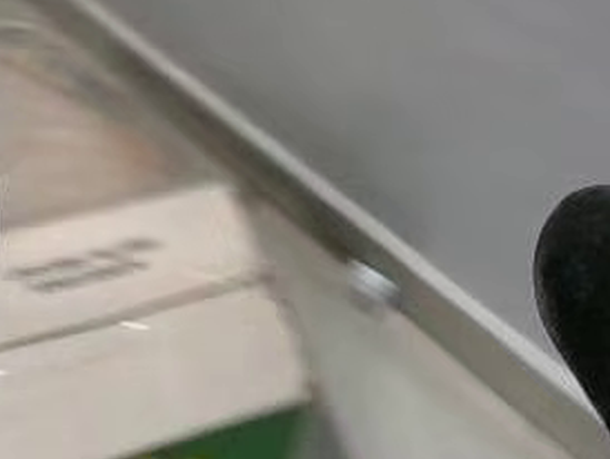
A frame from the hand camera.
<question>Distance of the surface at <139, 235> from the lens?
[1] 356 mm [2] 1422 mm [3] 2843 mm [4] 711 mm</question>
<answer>4</answer>
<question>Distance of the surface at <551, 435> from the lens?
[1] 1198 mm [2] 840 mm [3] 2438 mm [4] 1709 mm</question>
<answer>2</answer>
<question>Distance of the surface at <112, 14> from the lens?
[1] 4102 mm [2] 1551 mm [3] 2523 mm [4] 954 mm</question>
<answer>4</answer>
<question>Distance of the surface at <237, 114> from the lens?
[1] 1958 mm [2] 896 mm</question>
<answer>2</answer>
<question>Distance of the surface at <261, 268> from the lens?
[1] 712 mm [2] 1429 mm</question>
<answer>1</answer>
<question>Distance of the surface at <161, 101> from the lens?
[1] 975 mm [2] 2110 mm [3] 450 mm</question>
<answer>1</answer>
